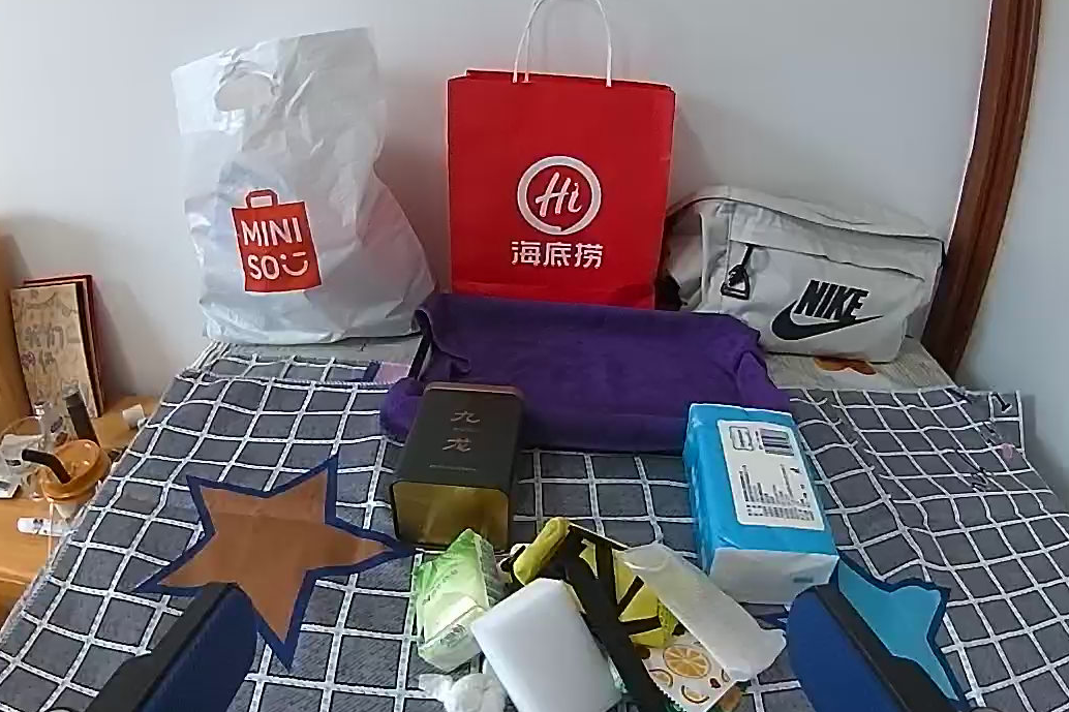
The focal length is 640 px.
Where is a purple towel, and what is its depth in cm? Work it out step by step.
Location: (597, 361)
Opposite edges: (412, 367), (780, 390)
Size in the image = √((780 − 412)² + (390 − 367)²) = 369 px
Real size ≈ 35.3 cm
Depth = focal length × real size / size in the image = 640 × 35.3 / 369 = 61.2 cm
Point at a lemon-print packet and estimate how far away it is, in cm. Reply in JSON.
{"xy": [700, 683], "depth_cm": 32.2}
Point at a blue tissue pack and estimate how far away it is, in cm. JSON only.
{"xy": [755, 491], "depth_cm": 41.5}
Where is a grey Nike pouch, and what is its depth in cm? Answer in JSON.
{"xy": [806, 289], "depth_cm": 65.6}
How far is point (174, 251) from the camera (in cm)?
76.2
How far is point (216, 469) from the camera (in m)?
0.48
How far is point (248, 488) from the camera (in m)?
0.47
